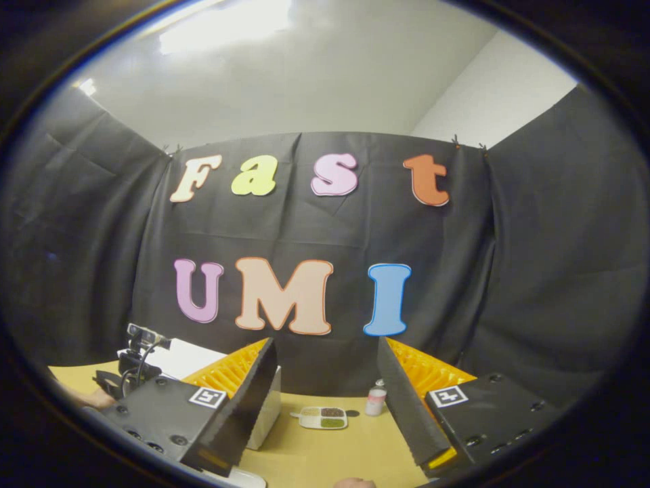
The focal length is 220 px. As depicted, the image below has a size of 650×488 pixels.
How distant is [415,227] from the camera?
2.553ft

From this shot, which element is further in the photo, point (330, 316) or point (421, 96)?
point (421, 96)

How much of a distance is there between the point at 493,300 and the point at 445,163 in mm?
712

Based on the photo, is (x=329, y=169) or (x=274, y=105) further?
(x=274, y=105)

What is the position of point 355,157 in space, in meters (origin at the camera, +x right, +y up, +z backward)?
(0.131, 0.432, -0.879)

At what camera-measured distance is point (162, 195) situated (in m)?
0.963

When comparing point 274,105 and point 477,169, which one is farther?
point 274,105

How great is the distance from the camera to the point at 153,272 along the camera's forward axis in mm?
862

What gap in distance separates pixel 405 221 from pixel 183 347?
39.83 inches

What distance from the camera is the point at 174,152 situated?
41.47 inches

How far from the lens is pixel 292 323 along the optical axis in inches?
29.43

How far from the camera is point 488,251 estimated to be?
0.705 m

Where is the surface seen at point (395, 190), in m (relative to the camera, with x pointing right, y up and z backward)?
(0.283, 0.245, -0.820)

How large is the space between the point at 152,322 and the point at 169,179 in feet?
3.015

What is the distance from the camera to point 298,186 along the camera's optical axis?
0.871 meters

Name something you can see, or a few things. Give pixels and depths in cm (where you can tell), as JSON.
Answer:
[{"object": "small divided tray", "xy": [321, 418]}, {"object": "bottle", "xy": [375, 400], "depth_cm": 50.4}, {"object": "microwave", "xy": [266, 417]}]

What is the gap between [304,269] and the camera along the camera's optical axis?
0.787 meters

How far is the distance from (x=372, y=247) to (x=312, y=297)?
0.301 m
